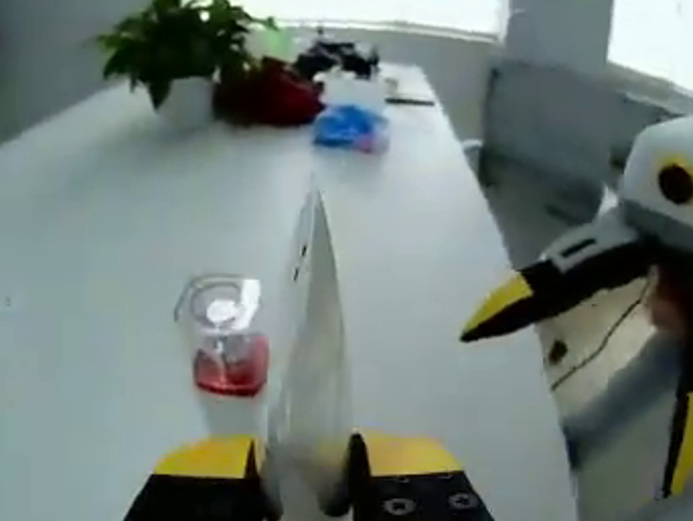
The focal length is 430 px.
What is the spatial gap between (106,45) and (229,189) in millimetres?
474

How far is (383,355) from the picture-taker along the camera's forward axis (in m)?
0.386

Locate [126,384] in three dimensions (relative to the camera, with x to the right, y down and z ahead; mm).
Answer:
(-190, 111, 331)

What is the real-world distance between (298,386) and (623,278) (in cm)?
22.5

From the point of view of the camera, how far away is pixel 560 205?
53.99 inches

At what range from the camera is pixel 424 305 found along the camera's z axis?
17.66 inches

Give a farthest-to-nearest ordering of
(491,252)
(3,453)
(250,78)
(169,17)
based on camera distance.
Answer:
(250,78) → (169,17) → (491,252) → (3,453)

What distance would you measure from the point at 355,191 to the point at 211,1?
53.8cm

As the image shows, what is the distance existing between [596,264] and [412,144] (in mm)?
672

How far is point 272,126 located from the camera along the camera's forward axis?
90.7 centimetres

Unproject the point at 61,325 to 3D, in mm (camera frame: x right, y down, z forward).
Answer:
(-297, 71, 377)

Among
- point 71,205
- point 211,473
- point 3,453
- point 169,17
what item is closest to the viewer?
point 211,473

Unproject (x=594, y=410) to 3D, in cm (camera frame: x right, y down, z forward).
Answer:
(21.3, 12.5, 30.4)

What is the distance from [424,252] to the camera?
531mm

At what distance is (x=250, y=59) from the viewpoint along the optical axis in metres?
0.877

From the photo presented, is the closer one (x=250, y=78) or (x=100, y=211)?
(x=100, y=211)

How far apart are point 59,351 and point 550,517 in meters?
0.457

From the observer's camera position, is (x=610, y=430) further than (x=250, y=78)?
No

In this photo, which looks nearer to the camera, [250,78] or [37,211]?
[37,211]

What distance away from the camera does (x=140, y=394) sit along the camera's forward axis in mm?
324

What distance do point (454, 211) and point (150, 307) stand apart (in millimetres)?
436

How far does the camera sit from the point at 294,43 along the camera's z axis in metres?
1.480

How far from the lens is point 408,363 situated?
380 millimetres
